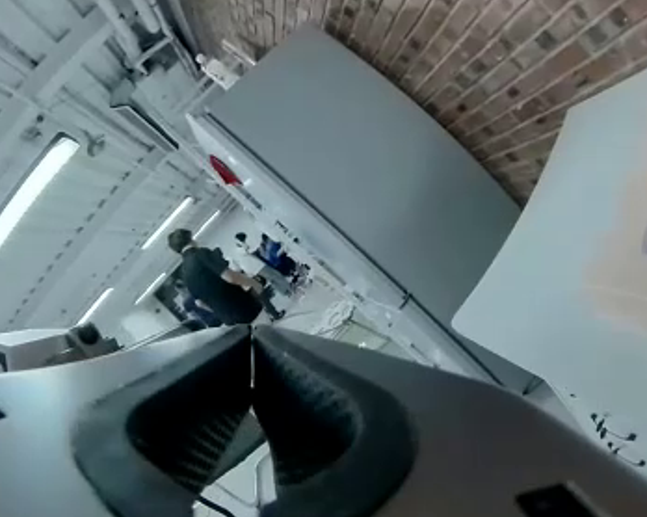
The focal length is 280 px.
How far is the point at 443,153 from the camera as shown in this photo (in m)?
0.870

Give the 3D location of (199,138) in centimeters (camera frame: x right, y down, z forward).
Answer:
(-41.0, -39.8, 82.9)

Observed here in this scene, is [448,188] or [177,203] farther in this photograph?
[177,203]

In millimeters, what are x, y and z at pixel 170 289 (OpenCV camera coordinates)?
(-2033, 488, 3515)

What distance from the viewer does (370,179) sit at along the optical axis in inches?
32.34

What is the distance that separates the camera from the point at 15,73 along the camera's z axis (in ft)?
2.725

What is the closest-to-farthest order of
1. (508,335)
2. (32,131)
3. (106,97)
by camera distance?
(508,335)
(32,131)
(106,97)

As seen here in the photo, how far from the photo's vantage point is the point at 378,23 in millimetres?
695

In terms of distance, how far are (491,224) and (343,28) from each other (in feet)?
2.740

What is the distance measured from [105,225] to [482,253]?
3795 mm

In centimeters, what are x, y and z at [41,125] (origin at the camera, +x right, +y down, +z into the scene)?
(-209.4, -91.0, 130.3)

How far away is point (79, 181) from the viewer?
7.127 feet

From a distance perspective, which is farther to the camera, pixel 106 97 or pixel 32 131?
pixel 106 97

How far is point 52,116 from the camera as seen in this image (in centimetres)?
122.3

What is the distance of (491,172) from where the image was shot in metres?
0.984

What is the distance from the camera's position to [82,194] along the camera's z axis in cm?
238.7

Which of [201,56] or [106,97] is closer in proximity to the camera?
[201,56]

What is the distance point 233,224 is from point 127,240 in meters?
1.494

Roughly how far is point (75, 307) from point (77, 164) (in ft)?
7.698

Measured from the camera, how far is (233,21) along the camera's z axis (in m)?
1.105

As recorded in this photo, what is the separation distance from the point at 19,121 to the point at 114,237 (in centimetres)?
242.3

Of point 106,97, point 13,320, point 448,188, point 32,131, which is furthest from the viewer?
point 13,320

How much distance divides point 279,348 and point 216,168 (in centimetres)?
100.1
